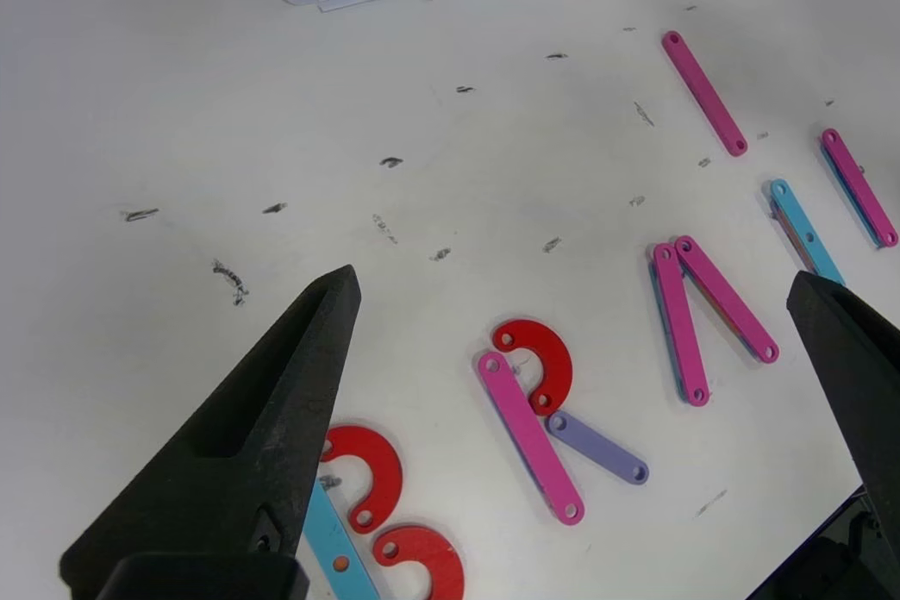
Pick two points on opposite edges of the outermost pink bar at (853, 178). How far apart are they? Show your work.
True size ≈ 13.0 cm
Edges: (825, 130), (892, 246)
Apparent size = √((892 − 825)² + (246 − 130)²) = 134 px
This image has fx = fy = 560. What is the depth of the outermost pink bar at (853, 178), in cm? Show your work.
Depth = focal length × true size ÷ apparent size = 560 × 13.0 ÷ 134 = 54.3 cm
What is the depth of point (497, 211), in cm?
41.9
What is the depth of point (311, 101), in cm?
39.4
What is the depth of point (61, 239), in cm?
32.8
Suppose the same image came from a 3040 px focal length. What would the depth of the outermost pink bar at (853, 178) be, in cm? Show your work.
Depth = focal length × true size ÷ apparent size = 3040 × 13.0 ÷ 134 = 294.9 cm
